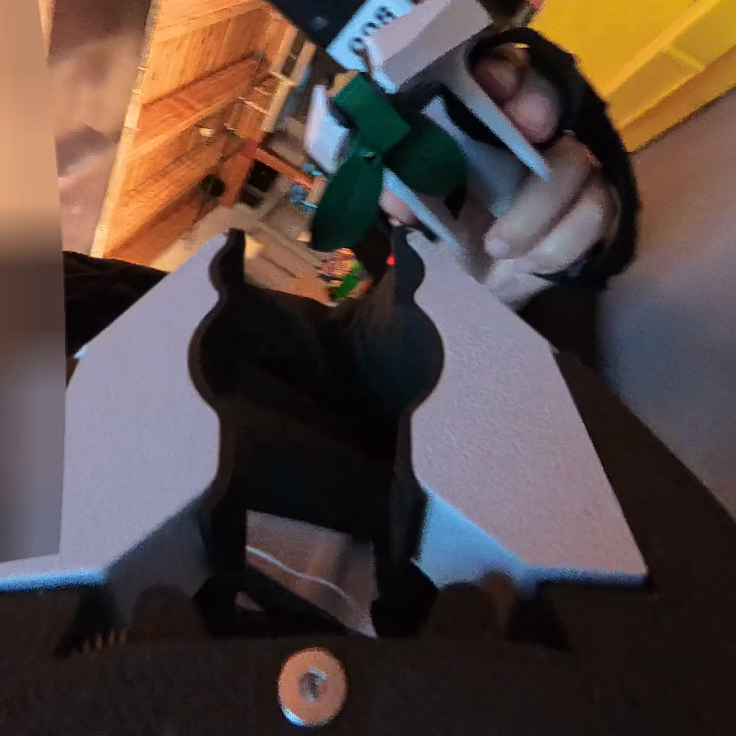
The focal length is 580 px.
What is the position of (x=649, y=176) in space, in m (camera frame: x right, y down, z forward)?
(0.166, -0.118, 0.347)

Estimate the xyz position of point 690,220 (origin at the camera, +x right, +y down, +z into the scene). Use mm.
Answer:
(148, -71, 274)

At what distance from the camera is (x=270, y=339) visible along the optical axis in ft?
1.227

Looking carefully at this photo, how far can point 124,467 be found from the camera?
0.247ft

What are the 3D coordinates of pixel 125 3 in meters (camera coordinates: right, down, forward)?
(-1.549, -2.324, 3.264)

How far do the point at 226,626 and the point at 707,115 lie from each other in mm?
359

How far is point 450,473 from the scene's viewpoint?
78 mm

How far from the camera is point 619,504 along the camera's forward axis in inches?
2.99

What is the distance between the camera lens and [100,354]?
0.298 ft

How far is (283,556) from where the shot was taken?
1.016ft

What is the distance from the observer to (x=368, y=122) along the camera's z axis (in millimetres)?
116

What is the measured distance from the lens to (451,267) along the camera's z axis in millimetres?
116

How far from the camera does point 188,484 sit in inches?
2.91

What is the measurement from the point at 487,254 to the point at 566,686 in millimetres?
208

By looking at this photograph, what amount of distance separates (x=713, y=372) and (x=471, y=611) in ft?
0.582
